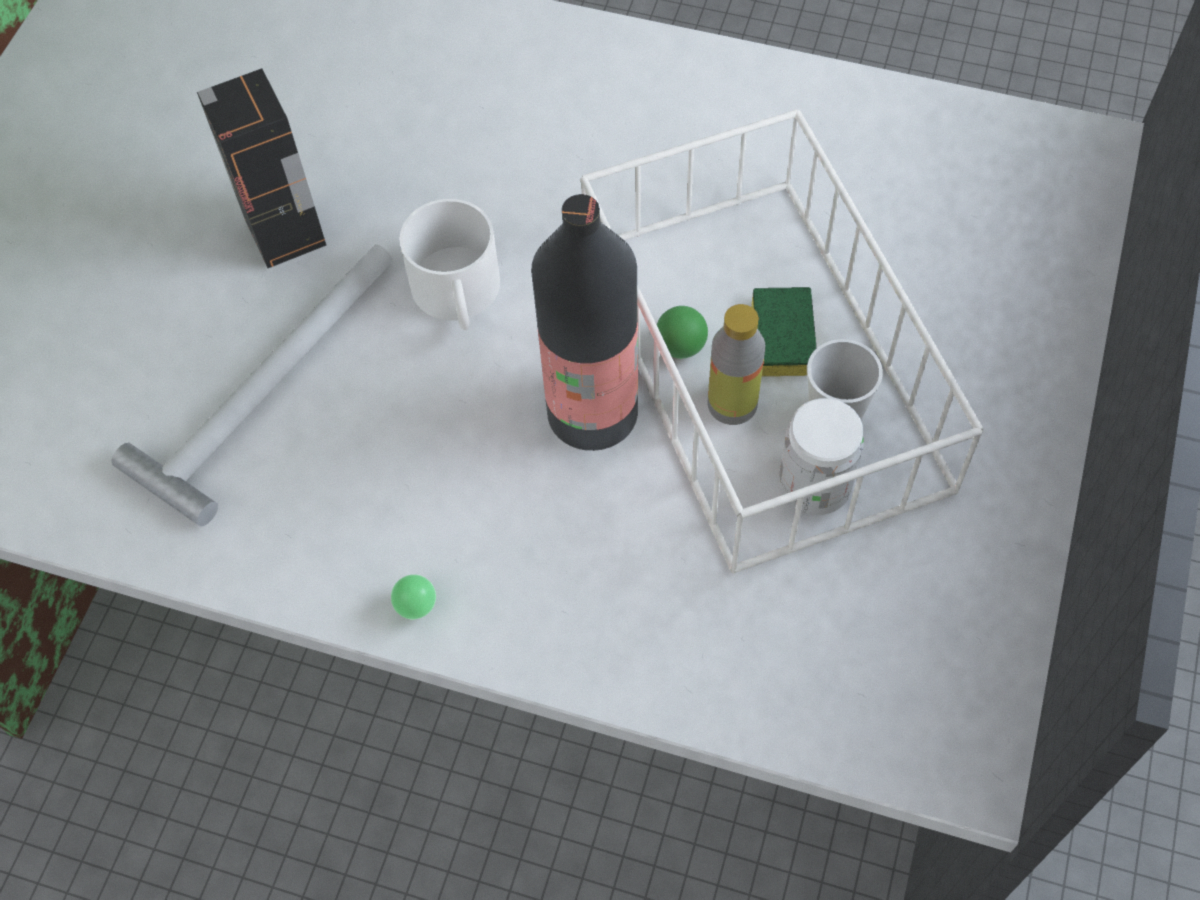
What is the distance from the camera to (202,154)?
5.270 ft

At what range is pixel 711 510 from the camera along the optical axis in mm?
1377

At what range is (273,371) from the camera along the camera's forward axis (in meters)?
1.443

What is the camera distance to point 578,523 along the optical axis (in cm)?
138.1

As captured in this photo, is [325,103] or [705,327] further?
[325,103]

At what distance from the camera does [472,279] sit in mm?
1445

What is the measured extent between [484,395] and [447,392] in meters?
0.036

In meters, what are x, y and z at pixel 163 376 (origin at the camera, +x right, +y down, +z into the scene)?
(-0.430, -0.072, 1.471)

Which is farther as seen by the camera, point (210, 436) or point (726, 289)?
point (726, 289)

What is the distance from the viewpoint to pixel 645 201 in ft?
5.119

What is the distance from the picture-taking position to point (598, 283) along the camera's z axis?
120.2 centimetres

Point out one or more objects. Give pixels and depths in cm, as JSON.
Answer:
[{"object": "cup", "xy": [844, 374], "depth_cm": 140.6}, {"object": "box", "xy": [263, 166], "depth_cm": 140.9}]

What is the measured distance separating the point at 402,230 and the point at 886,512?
1.757ft

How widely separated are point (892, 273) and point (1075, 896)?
1037 millimetres

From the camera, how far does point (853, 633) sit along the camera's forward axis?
1.322 metres

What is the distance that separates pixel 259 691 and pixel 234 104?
1027 mm

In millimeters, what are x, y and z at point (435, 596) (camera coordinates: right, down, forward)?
(-146, 130, 1327)

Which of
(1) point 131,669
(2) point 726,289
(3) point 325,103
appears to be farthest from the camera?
(1) point 131,669
